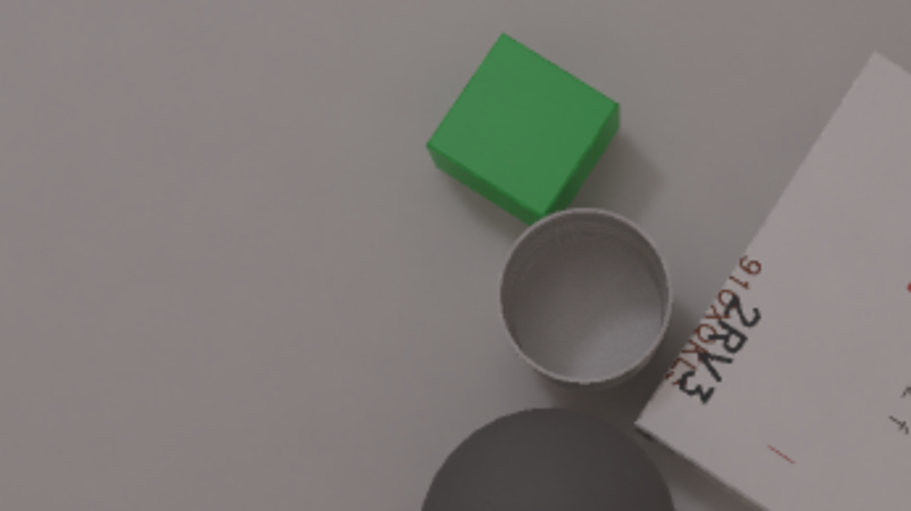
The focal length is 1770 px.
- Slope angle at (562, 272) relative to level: 0°
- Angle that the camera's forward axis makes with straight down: 11°
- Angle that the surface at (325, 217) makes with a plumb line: 90°
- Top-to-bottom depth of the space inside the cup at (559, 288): 1.5 inches
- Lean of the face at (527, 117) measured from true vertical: 90°
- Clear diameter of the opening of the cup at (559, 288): 1.7 inches
